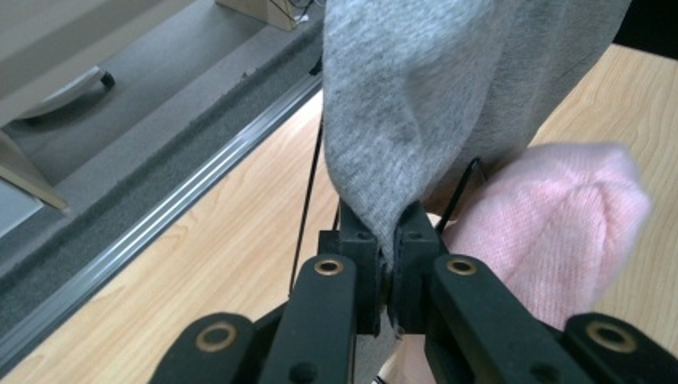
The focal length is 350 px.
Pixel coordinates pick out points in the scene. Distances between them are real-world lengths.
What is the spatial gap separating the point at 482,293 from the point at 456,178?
10.6cm

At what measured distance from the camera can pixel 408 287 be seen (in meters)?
0.081

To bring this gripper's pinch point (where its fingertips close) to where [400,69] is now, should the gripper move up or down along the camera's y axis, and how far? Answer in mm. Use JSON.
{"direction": "up", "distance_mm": 34}

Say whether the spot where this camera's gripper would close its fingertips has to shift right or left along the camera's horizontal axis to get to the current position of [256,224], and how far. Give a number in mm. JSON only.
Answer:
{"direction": "left", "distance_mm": 97}

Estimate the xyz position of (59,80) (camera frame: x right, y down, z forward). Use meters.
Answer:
(-0.819, -0.325, 1.008)

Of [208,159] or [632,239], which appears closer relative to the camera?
[632,239]

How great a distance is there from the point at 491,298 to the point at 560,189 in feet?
0.291

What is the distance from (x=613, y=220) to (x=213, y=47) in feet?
5.676

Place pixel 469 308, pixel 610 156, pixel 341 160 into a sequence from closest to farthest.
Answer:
pixel 469 308, pixel 341 160, pixel 610 156

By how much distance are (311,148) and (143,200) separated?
0.974m

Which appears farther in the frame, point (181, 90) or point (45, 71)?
point (181, 90)

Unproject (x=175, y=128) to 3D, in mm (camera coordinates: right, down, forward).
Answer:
(-627, -241, 1317)

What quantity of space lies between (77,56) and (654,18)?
5.577 feet

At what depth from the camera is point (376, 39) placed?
0.075 metres

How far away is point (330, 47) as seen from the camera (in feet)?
0.256

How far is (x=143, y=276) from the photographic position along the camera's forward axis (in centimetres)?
35.1

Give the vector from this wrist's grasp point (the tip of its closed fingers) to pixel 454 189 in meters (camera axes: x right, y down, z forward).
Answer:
(0.046, -0.009, 0.053)

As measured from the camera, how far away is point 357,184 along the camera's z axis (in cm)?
8.5

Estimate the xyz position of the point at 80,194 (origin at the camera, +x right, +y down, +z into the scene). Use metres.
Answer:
(-0.907, 0.009, 1.206)

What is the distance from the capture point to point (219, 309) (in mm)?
321

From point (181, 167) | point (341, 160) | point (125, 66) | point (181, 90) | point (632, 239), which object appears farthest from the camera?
point (125, 66)

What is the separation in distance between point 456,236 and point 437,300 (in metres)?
0.087

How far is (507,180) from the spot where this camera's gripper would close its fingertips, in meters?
0.071

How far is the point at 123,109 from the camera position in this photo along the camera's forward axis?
1420 millimetres

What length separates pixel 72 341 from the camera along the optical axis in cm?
32.4

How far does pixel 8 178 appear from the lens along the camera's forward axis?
1.015 m
